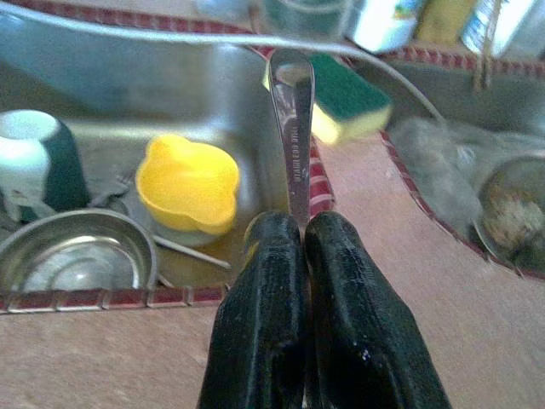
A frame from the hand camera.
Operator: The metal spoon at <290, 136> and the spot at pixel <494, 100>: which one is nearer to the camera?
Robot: It looks like the metal spoon at <290, 136> is nearer.
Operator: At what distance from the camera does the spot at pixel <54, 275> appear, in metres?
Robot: The camera is 0.329 m from the spot at pixel <54, 275>.
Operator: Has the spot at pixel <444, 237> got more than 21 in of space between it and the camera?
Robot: no
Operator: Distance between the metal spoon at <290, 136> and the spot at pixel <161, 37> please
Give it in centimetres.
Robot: They're about 31.7 cm apart.
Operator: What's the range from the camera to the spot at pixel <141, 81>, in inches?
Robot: Close to 16.1 in.
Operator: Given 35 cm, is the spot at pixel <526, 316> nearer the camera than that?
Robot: yes
